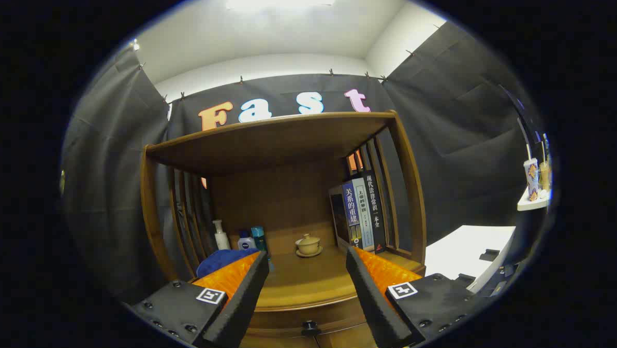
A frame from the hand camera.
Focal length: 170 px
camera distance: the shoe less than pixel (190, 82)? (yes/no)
I can't find the shoe in this picture.
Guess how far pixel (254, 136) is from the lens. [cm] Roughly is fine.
35 centimetres
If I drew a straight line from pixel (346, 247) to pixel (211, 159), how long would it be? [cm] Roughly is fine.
49 centimetres
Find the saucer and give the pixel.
(306, 255)
